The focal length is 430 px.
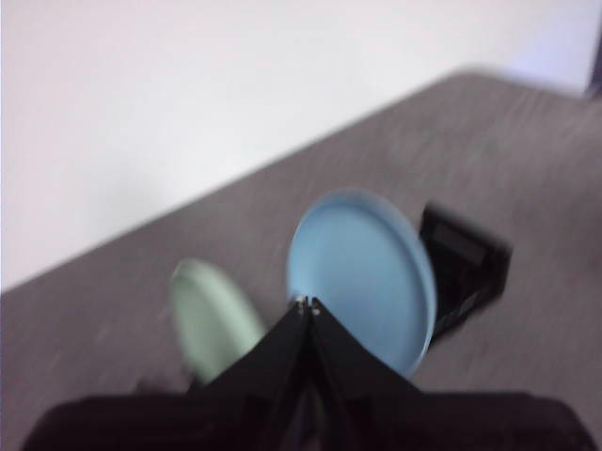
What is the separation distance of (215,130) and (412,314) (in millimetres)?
487

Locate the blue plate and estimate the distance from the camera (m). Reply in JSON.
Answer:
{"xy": [362, 276], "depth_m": 0.467}

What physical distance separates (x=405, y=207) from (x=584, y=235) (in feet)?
0.783

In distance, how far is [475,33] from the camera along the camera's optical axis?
1001mm

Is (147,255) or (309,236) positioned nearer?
(309,236)

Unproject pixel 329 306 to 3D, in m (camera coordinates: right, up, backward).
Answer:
(0.025, -0.092, -0.487)

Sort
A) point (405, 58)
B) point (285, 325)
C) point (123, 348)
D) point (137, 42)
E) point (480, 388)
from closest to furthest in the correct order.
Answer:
point (285, 325) < point (480, 388) < point (123, 348) < point (137, 42) < point (405, 58)

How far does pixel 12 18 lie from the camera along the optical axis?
53.6 centimetres

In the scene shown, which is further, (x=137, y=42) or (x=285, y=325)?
(x=137, y=42)

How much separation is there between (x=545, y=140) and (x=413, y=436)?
2.668 ft

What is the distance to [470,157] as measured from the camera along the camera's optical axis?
739 millimetres

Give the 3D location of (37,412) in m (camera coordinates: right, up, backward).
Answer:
(-0.318, -0.219, -0.502)

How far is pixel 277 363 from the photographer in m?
0.090

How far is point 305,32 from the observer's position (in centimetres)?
76.4

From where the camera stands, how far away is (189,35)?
25.98 inches

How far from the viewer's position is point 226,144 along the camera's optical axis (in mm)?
770

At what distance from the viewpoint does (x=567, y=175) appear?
26.17 inches

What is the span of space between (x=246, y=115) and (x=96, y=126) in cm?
24.8
